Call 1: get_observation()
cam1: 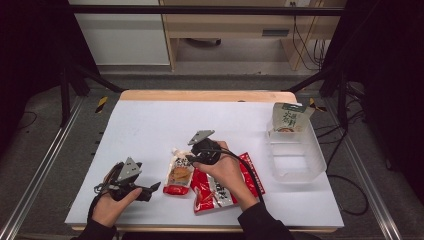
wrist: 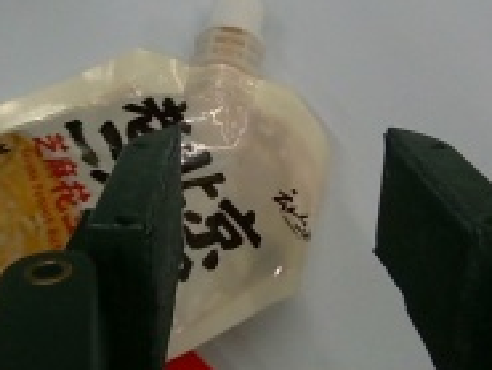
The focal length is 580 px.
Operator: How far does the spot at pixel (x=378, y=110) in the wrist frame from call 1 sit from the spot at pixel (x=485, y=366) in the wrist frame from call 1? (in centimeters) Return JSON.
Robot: {"estimate_cm": 11.8}
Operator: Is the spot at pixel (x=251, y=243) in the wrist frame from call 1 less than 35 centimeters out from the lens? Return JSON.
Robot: {"estimate": true}
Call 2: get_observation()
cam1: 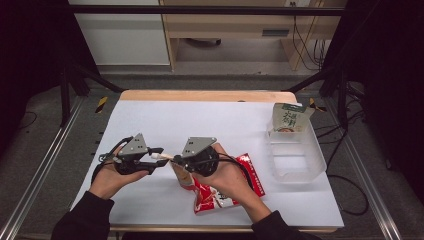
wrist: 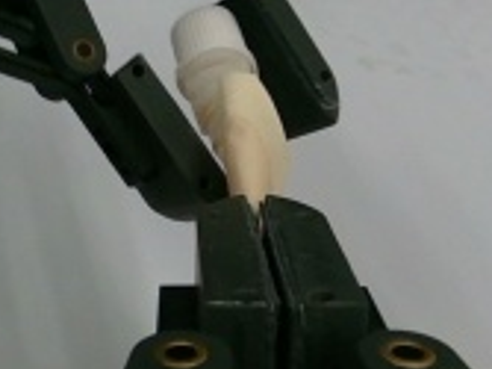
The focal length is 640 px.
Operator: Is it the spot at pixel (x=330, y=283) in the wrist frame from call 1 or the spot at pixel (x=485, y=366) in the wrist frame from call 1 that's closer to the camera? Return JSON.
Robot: {"estimate": "spot at pixel (x=485, y=366) in the wrist frame from call 1"}
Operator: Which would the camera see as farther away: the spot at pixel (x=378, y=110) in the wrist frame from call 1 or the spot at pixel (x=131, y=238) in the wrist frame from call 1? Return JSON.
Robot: {"estimate": "spot at pixel (x=378, y=110) in the wrist frame from call 1"}
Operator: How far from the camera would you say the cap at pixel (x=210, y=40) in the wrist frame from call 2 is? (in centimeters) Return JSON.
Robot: {"estimate_cm": 12.9}
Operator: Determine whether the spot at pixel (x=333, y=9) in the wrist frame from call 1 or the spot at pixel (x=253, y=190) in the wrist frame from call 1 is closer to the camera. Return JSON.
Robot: {"estimate": "spot at pixel (x=253, y=190) in the wrist frame from call 1"}
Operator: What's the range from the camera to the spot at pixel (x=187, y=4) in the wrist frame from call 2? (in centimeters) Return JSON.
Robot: {"estimate_cm": 39.8}
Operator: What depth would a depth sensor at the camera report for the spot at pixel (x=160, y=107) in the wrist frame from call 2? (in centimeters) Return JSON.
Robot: {"estimate_cm": 13.4}
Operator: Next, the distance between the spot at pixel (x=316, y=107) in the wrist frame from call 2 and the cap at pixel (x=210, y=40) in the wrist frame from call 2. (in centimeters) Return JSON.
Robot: {"estimate_cm": 4.1}
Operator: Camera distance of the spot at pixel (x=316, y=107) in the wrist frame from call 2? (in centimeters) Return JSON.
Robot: {"estimate_cm": 16.1}
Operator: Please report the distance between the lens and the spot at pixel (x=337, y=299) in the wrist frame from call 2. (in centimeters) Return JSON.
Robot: {"estimate_cm": 7.7}
